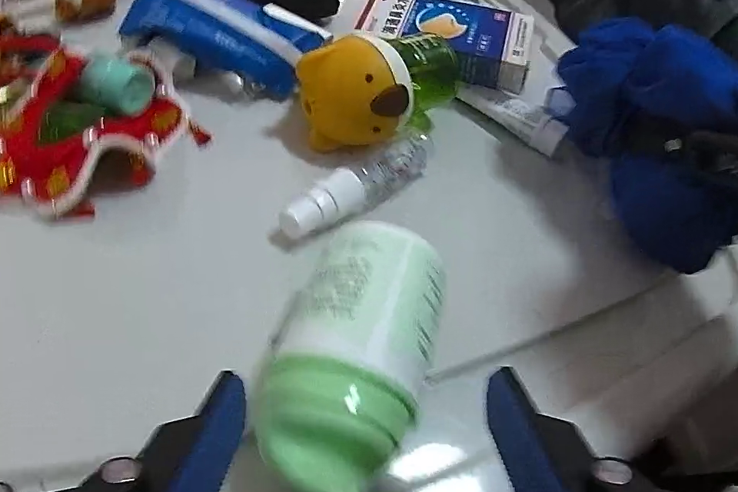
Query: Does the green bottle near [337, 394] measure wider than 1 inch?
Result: Yes
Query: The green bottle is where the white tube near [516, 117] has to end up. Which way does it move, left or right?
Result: Left
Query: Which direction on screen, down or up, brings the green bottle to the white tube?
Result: Up
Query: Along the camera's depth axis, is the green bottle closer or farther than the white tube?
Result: Closer
